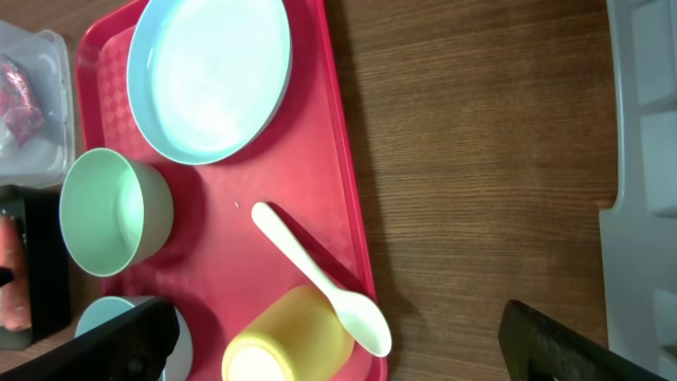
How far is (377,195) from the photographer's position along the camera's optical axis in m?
0.268

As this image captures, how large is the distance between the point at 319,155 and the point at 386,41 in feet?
0.338

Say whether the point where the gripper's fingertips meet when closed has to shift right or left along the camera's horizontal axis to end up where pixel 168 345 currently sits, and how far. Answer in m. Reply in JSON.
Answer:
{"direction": "left", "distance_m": 0.045}

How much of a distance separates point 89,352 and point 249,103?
26.9 centimetres

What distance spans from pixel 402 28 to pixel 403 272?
0.187 m

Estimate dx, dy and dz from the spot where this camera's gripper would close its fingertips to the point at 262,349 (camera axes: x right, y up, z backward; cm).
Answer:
(-4.3, -6.0, -10.8)

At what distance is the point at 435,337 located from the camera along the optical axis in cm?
25.1

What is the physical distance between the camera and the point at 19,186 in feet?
1.246

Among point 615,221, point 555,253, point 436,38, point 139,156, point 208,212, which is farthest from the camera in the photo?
point 139,156

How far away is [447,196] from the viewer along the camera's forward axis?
0.817ft

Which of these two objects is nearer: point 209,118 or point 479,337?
point 479,337

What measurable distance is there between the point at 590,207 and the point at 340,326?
188 millimetres

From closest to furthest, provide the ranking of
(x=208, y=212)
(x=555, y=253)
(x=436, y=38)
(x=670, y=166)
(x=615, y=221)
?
1. (x=670, y=166)
2. (x=615, y=221)
3. (x=555, y=253)
4. (x=436, y=38)
5. (x=208, y=212)

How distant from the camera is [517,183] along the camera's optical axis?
0.233 meters

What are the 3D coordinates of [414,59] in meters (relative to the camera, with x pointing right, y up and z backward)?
(0.060, 0.098, -0.259)

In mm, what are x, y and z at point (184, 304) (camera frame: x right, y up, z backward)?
(-149, -113, -337)

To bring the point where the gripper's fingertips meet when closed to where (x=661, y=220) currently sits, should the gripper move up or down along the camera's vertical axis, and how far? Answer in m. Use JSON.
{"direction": "up", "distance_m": 0.021}

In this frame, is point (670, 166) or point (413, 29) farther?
point (413, 29)

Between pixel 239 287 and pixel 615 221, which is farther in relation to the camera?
pixel 239 287

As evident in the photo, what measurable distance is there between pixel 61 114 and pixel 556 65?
505mm

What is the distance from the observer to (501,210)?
236 mm

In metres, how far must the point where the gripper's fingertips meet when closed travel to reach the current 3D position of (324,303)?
0.177

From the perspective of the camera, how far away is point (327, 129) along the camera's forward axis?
282mm

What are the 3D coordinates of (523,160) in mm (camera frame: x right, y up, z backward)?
(128, 20, -232)

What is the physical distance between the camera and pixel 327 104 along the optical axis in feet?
0.925

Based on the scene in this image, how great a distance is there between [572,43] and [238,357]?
291 millimetres

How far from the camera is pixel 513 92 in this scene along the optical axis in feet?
0.768
